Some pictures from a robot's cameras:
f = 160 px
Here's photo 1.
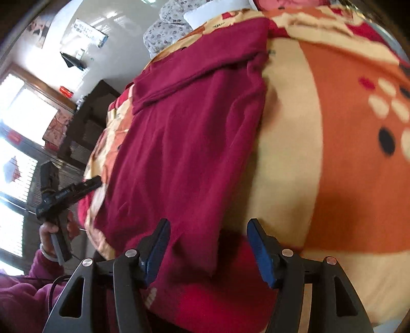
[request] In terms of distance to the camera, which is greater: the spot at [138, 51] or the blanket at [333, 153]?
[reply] The spot at [138, 51]
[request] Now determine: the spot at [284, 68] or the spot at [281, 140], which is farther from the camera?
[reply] The spot at [284, 68]
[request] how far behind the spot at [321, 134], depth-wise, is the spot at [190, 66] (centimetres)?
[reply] 15.4 cm
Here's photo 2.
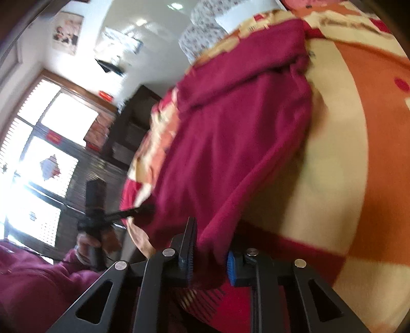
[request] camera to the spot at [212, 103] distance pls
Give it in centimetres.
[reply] 30.6 cm
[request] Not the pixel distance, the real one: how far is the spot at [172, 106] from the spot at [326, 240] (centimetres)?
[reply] 59.4 cm
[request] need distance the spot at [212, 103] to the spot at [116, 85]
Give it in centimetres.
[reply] 235.8 cm
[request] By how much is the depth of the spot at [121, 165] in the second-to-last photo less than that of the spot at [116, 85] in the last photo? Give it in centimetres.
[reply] 149.4 cm
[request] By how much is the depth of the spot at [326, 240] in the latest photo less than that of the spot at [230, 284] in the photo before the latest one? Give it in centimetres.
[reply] 2.7 cm
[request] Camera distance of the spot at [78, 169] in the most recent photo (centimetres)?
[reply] 187.0 cm
